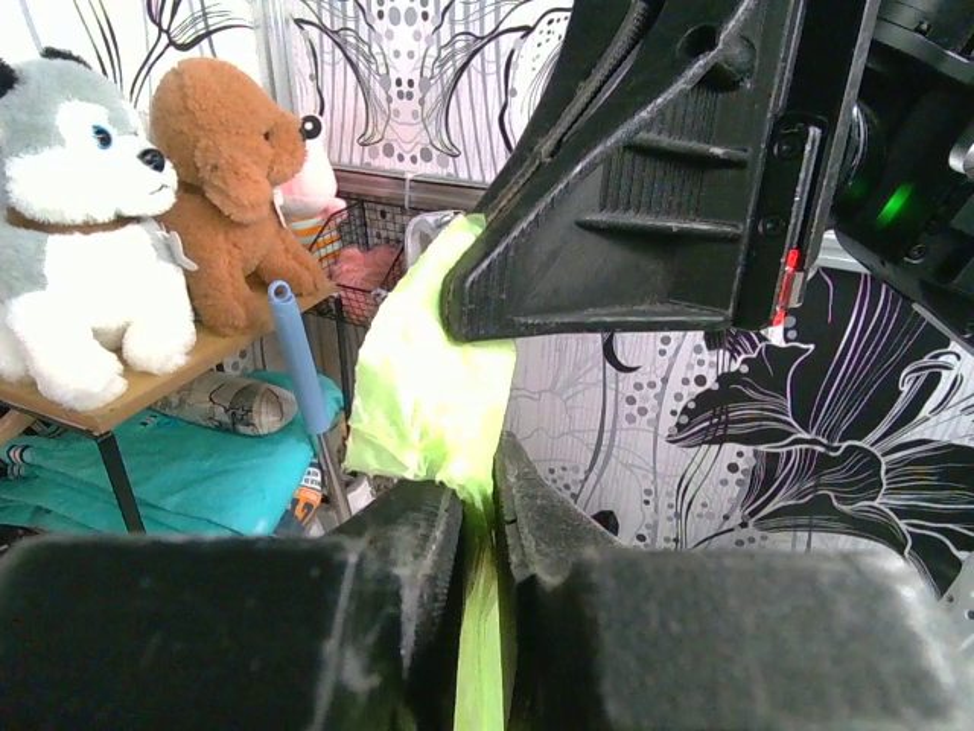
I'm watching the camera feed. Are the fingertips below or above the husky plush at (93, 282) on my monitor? The fingertips appear below the husky plush at (93, 282) in the photo.
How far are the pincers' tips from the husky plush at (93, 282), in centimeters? Looks like 40.5 centimeters.
